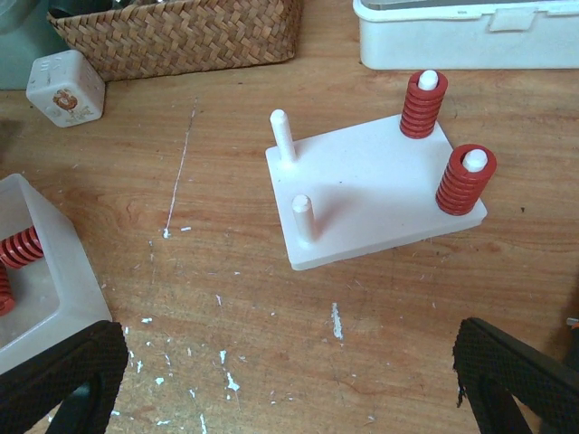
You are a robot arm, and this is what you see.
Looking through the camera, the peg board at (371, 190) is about 0.297 meters away.
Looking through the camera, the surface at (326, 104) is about 0.369 meters away.
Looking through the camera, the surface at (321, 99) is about 0.373 meters away.
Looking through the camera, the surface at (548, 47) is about 0.320 meters away.
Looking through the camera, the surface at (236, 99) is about 0.392 meters away.
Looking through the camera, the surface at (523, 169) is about 0.300 meters away.
